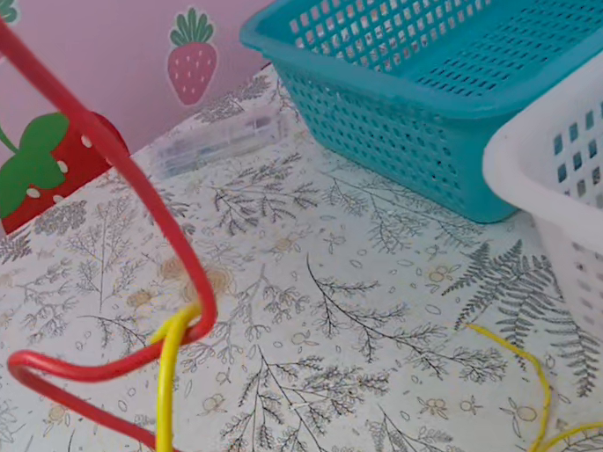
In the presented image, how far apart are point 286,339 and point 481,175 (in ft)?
0.477

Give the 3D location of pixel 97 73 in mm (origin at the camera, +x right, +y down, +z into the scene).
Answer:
(-224, -153, 647)

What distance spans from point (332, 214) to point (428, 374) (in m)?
0.162

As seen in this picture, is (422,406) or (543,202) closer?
(543,202)

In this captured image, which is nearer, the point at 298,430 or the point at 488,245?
the point at 298,430

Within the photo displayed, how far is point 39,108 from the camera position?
0.619m

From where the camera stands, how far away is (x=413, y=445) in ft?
1.002

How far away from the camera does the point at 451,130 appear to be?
14.29 inches

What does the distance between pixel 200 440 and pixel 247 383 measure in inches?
1.78

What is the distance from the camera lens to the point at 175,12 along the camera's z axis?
682 millimetres

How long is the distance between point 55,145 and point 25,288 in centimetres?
20.1

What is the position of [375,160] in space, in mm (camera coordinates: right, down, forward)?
(51, -42, 475)

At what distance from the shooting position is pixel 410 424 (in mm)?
316

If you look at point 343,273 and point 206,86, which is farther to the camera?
point 206,86

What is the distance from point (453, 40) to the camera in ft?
1.994

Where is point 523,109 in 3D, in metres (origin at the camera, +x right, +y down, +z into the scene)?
(0.105, -0.050, 0.329)

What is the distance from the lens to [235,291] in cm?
42.8

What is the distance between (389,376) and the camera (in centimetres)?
34.2

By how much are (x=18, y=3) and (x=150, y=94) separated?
6.50 inches

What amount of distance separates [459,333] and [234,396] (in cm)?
13.5

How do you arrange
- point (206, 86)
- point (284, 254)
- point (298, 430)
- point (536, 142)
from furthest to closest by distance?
1. point (206, 86)
2. point (284, 254)
3. point (298, 430)
4. point (536, 142)

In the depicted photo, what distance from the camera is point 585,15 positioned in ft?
1.931

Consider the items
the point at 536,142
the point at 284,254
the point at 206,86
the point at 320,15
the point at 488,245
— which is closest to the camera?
the point at 536,142
